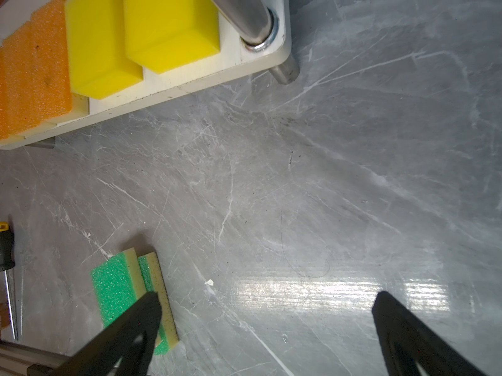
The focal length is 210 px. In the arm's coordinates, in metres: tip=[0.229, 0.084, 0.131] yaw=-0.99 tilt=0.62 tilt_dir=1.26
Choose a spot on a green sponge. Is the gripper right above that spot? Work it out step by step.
Green sponge: at (147, 261)
Spot straight below the gripper: (318, 237)
Offset right in the picture ≈ -0.219 m
Offset up in the picture ≈ -0.048 m
Picture right, in the arm's axes = (cos(yaw), sin(yaw)) = (cos(-0.99), sin(-0.99)) = (0.549, -0.836)
Picture up, in the arm's axes = (-sin(yaw), cos(yaw)) = (0.836, 0.549)
Move = offset right · picture right + offset up · picture up = -0.219 · (0.549, -0.836) + (-0.048) · (0.836, 0.549) = (-0.160, 0.157) m
Goal = tip + move = (0.229, 0.084) + (-0.160, 0.157) = (0.069, 0.241) m
Length of the move = √((-0.160)² + 0.157²) = 0.224 m
Lined up (within 0.02 m)? 0.224 ≥ 0.02, so no
